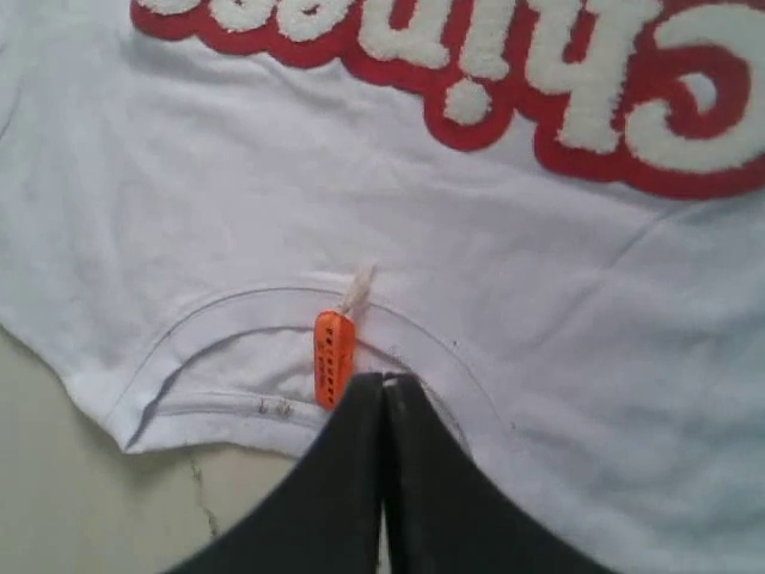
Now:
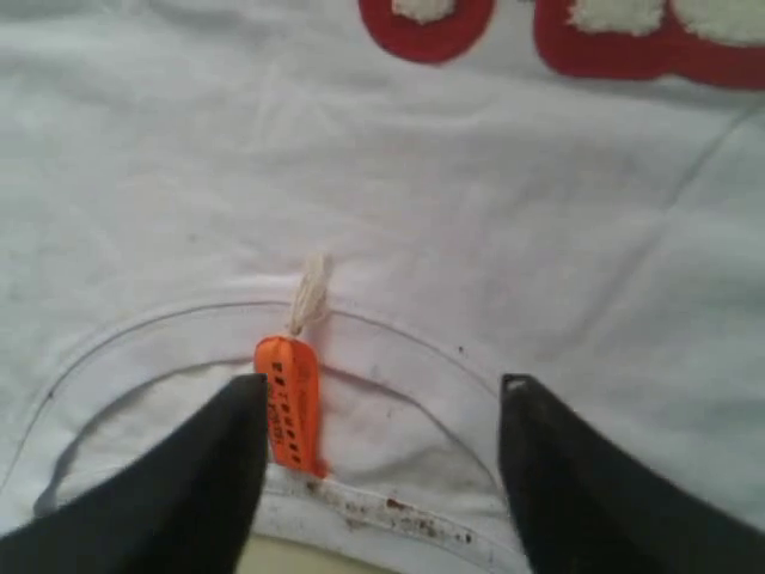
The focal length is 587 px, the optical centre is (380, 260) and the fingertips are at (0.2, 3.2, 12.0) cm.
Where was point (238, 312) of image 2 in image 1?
[308, 295]
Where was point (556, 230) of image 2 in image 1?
[531, 272]
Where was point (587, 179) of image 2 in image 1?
[556, 242]
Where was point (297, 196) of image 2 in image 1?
[361, 224]
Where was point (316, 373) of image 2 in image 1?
[352, 343]
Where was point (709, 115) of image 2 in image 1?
[642, 211]
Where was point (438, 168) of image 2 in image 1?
[458, 219]
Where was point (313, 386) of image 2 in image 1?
[350, 351]
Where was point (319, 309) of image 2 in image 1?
[362, 300]
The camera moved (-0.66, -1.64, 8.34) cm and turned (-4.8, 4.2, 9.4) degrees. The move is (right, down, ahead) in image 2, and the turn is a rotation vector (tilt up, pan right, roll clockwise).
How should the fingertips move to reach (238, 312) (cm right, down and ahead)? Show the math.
Match in image 1: (308, 295)
Lens distortion: small
Without the rotation = (308, 295) rotated by (4.8, -4.2, -9.4) degrees = (267, 261)
Parallax in y = 261 − 312 = -51 px
Pixels from centre = 261 − 260 = 1 px
Depth = (focal length × move down − pixels from centre × move ahead) ÷ parallax = (587 × (-1.64) − 1 × 8.34) ÷ (-51) = (-962.68 − 8.34) ÷ (-51) = -971.02 ÷ (-51) = 19.0 cm
Right of the camera = (x − centre x) × depth ÷ focal length = (238 − 380) × 19.0 ÷ 587 = -4.6 cm
Down from the camera = (y − centre y) × depth ÷ focal length = (312 − 260) × 19.0 ÷ 587 = 1.7 cm
From the fingertips = (right, down, depth) − fingertips = (-4.6, 1.7, 19.0) − (0.2, 3.2, 12.0) = (-4.8, -1.5, 7.0) cm
Between the fingers? no
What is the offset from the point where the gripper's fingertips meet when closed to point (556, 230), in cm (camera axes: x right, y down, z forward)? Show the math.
Match in image 1: (531, 272)
Lens distortion: small
Without the rotation = (531, 272) rotated by (4.8, -4.2, -9.4) degrees = (482, 202)
Parallax in x = 482 − 556 = -74 px
Pixels from centre = 482 − 380 = 102 px
Depth = (focal length × move right − pixels from centre × move ahead) ÷ parallax = (587 × (-0.66) − 102 × 8.34) ÷ (-74) = (-387.42 − 850.68) ÷ (-74) = -1238.1 ÷ (-74) = 16.7 cm
Right of the camera = (x − centre x) × depth ÷ focal length = (556 − 380) × 16.7 ÷ 587 = 5.0 cm
Down from the camera = (y − centre y) × depth ÷ focal length = (230 − 260) × 16.7 ÷ 587 = -0.9 cm
From the fingertips = (right, down, depth) − fingertips = (5.0, -0.9, 16.7) − (0.2, 3.2, 12.0) = (4.8, -4.1, 4.7) cm
Between the fingers? no
